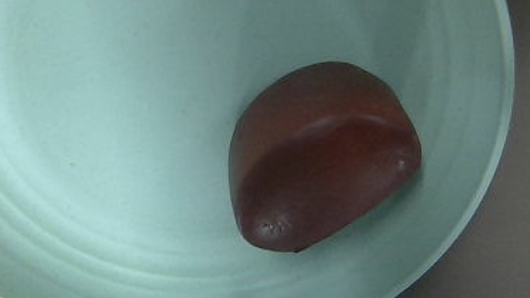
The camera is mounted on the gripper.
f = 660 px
the reddish-brown bun at (325, 157) how wide
Report lengths in cm. A rough figure will do.
6 centimeters

Find the depth of the reddish-brown bun at (325, 157). Report lengths in cm. A rough figure will do.
19 centimeters

Tell me the distance from the camera to the pale green plate at (3, 32). Report lengths in cm. A rough figure will do.
21 centimeters

